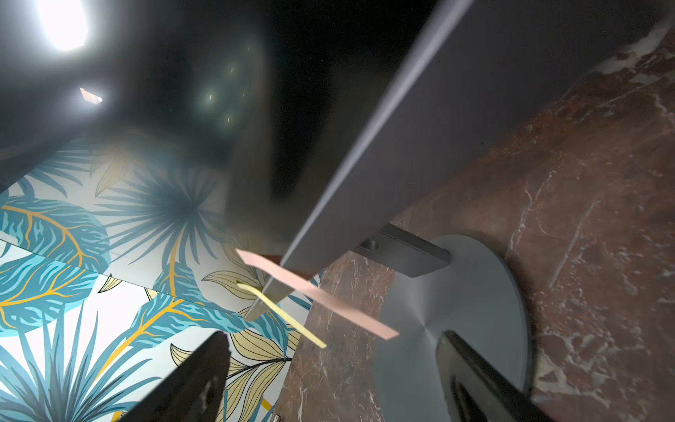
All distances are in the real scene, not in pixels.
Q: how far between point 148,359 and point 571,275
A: Approximately 91.1 centimetres.
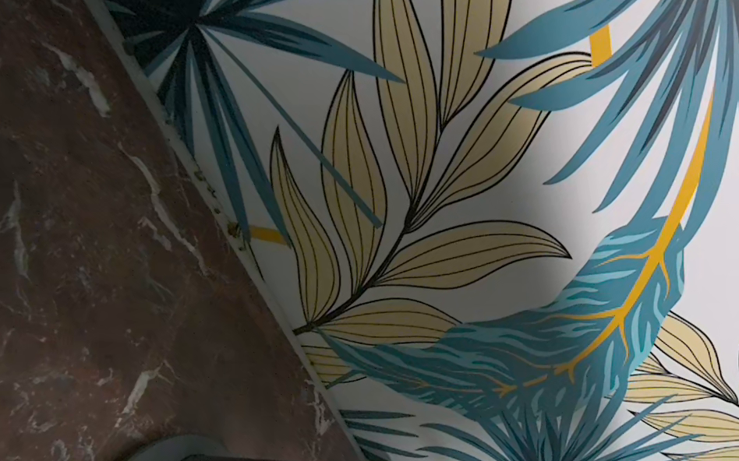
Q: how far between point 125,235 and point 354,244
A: Approximately 20.8 centimetres.
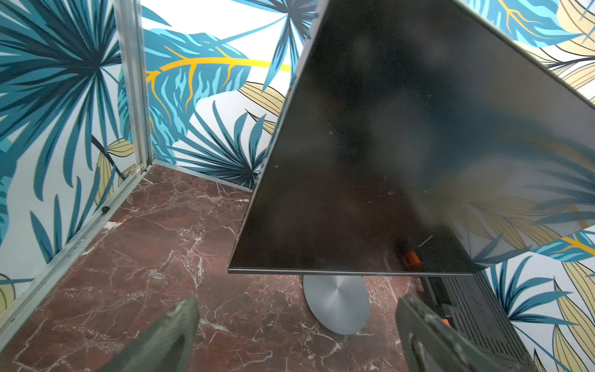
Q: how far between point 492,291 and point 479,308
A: Approximately 13.4 centimetres.
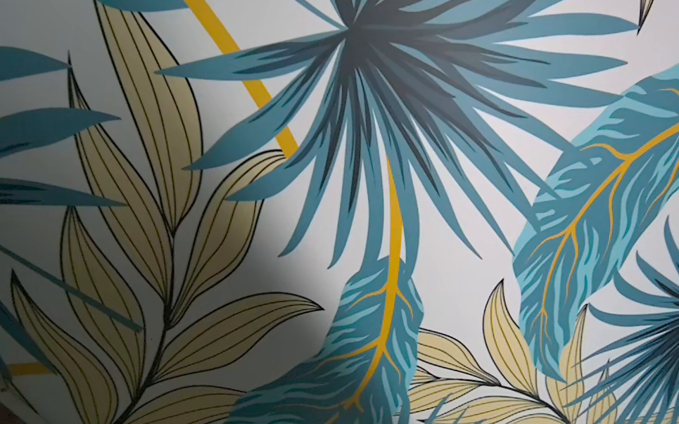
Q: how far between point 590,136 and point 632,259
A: Approximately 22.0 centimetres.
